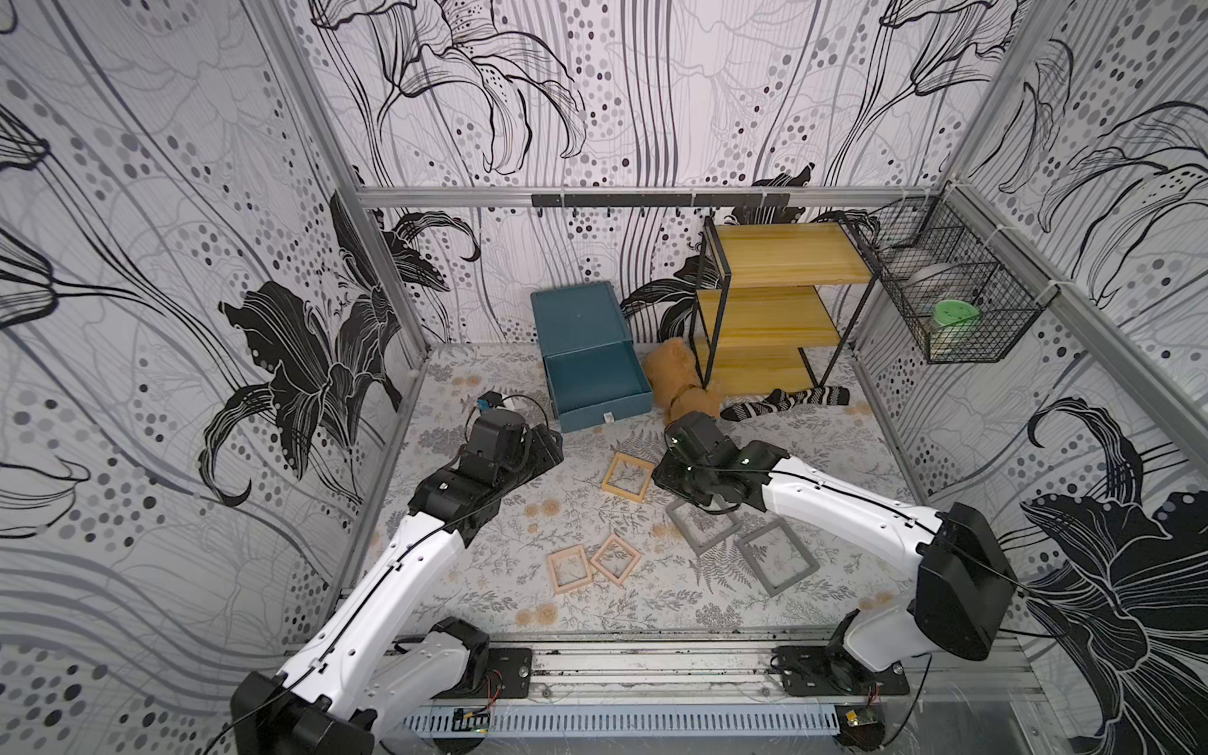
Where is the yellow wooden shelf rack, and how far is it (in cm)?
(776, 306), 108.5 cm
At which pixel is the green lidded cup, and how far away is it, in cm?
(952, 329), 82.2 cm
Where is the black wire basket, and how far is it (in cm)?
(968, 291), 90.5 cm
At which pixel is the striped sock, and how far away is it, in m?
(776, 399), 1.099 m
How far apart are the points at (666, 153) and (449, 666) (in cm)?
92.9
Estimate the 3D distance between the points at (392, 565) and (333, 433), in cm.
55.3
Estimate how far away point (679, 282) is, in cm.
112.4
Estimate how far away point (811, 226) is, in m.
1.018
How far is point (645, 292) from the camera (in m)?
1.161
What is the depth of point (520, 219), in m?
0.998
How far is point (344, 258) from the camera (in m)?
0.933
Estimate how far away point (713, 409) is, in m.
0.979
